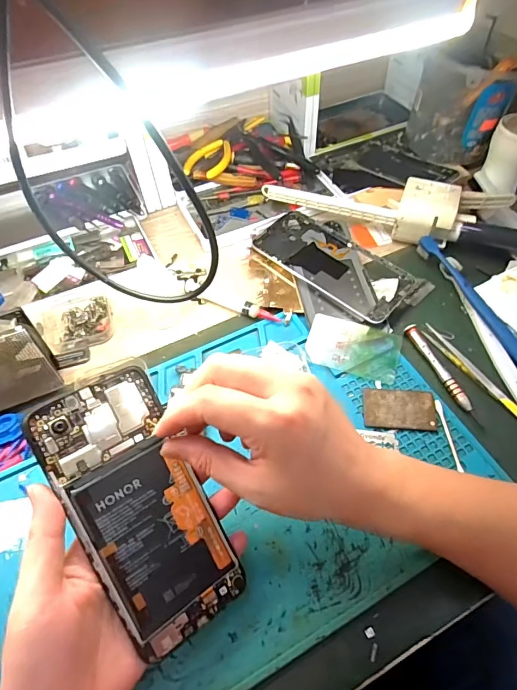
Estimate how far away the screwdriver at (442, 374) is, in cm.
38.5
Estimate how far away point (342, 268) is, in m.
0.450
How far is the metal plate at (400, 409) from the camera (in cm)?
36.7
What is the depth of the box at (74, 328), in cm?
42.1
